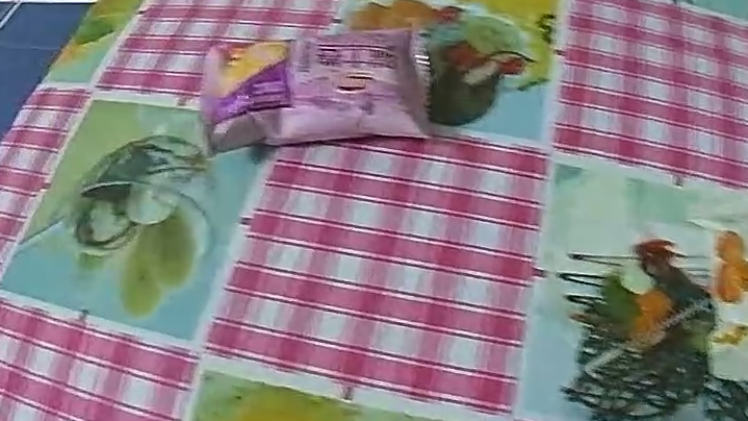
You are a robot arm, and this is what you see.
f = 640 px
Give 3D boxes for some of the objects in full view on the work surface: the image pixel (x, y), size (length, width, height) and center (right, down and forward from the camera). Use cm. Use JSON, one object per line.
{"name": "purple snack package", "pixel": [342, 85], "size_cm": [9.9, 5.2, 3.8], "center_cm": [-2.8, -5.0, 28.2]}

